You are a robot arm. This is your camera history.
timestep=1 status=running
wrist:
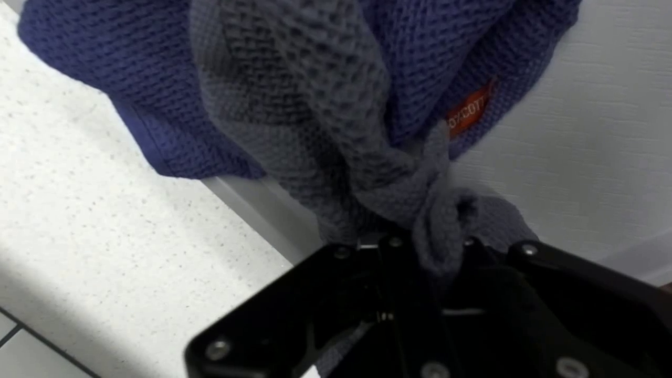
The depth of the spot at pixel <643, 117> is 183 mm.
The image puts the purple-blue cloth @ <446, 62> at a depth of 146 mm.
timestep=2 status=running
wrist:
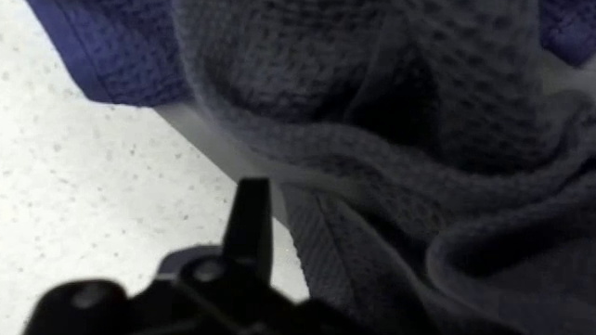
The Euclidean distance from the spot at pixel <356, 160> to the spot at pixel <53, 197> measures 182 mm.
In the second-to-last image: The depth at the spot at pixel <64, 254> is 303 mm.
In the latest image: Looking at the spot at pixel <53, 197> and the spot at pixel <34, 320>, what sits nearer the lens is the spot at pixel <34, 320>.
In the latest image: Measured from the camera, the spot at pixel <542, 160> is 159 mm away.
